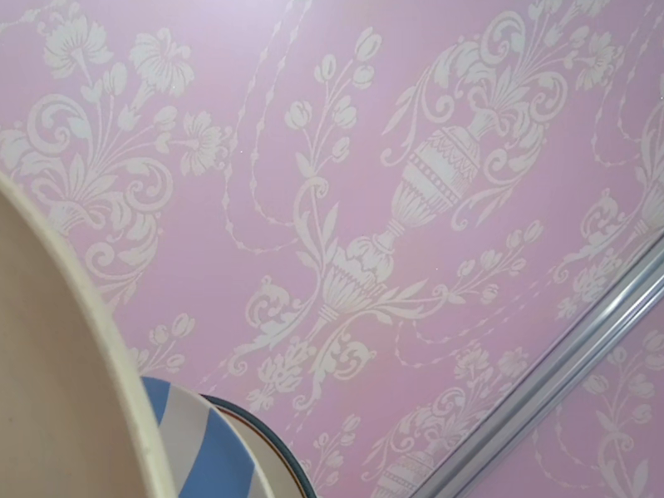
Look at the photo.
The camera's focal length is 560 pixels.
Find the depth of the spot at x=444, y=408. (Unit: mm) approximately 749 mm
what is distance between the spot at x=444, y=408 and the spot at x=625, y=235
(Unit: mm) approximately 273 mm
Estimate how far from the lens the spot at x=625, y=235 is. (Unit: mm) approximately 760 mm
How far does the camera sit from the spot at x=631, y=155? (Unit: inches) approximately 27.7 in
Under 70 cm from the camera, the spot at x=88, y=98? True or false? true
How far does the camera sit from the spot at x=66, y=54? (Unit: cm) approximately 36.9 cm
